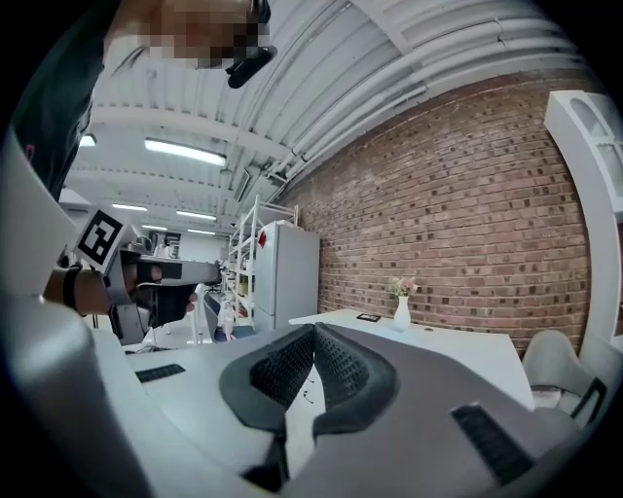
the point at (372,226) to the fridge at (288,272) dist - 2.9 ft
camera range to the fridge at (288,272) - 4.6 ft
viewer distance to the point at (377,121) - 4.0 ft
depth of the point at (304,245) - 5.1 ft
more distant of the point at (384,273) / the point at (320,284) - the point at (320,284)
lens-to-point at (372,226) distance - 4.1 ft
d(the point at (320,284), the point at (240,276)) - 5.3 ft
